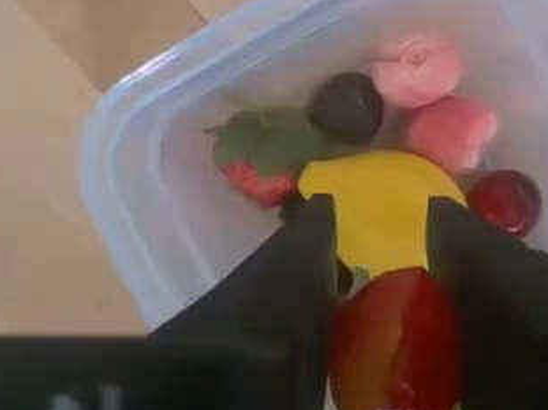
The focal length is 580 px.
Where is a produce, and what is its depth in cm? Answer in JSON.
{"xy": [506, 199], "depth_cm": 17.6}
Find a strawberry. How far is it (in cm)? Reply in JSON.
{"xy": [266, 141], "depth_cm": 18.1}
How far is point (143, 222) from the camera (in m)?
0.20
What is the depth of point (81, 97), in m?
0.20
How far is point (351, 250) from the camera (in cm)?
15.7
